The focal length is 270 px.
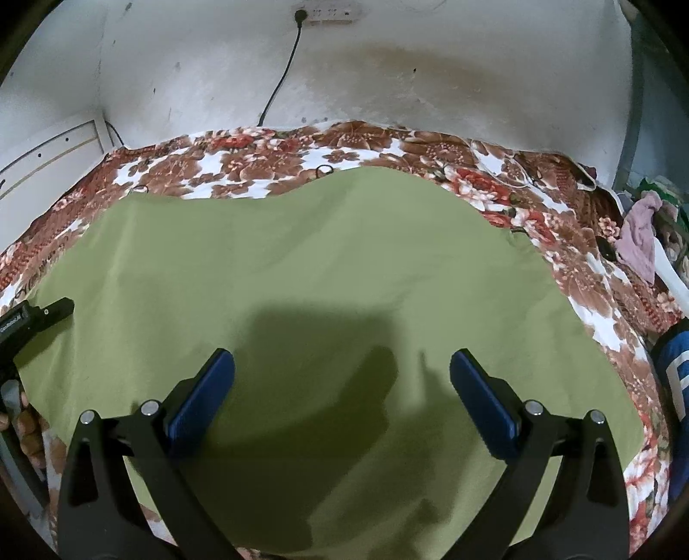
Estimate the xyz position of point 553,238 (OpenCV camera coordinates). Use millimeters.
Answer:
(444, -91, 429)

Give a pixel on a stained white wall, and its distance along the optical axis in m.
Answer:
(387, 77), 0.572 m

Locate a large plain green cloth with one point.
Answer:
(327, 258)

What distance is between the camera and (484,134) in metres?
0.636

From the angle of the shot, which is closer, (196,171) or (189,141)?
(196,171)

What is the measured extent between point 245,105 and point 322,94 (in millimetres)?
242

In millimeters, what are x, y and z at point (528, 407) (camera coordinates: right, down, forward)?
(60, 42, 64)

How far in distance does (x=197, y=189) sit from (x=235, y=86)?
430mm

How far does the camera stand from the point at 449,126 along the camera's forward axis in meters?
0.642

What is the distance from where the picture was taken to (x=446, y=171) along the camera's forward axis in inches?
21.94

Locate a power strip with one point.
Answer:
(327,10)

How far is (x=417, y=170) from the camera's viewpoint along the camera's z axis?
0.554 meters

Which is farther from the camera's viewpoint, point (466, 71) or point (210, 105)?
point (210, 105)

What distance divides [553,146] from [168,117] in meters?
1.332

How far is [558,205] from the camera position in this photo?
20.77 inches

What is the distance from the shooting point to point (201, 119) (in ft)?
2.156

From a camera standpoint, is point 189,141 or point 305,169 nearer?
point 305,169

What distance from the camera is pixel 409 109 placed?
0.626m

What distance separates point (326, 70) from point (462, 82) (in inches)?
15.42

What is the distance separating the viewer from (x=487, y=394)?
78 millimetres
